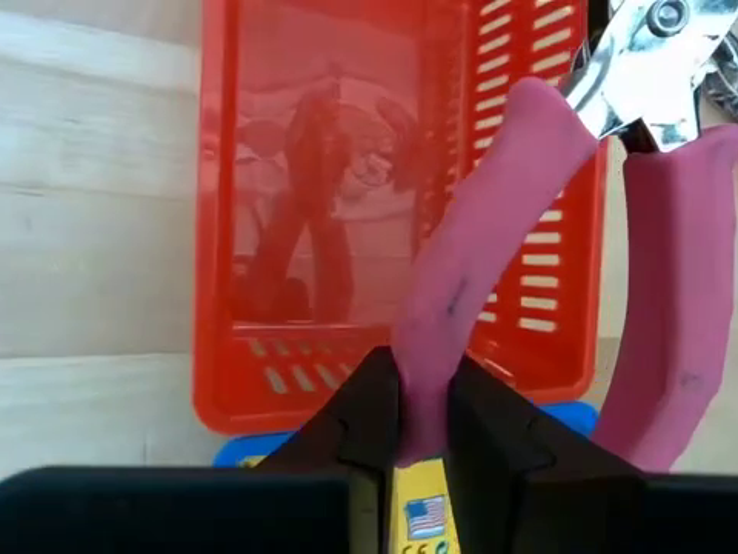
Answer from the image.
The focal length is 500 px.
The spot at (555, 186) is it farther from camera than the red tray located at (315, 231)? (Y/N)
N
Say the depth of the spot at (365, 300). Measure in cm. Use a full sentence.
The spot at (365, 300) appears at a camera distance of 18.0 centimeters.
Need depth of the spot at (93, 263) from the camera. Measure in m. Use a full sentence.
Seen from the camera, the spot at (93, 263) lies at a depth of 0.146 meters.
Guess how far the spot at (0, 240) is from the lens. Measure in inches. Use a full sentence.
Seen from the camera, the spot at (0, 240) lies at a depth of 5.3 inches.
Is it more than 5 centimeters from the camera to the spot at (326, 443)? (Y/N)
Y
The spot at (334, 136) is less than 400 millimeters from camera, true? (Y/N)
Y
